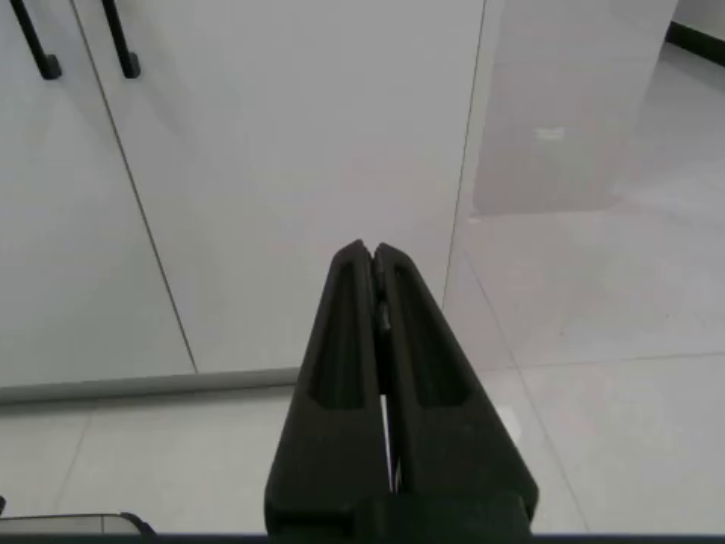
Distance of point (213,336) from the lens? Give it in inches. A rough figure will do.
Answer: 28 inches
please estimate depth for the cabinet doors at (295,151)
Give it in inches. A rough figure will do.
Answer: 21 inches
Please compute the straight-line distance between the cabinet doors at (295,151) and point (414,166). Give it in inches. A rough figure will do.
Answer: 5 inches
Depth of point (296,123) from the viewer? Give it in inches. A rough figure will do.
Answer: 21 inches
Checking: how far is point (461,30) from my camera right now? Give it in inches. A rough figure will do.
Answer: 19 inches
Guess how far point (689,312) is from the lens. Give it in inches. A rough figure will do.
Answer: 38 inches
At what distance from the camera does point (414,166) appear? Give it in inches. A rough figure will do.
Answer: 22 inches
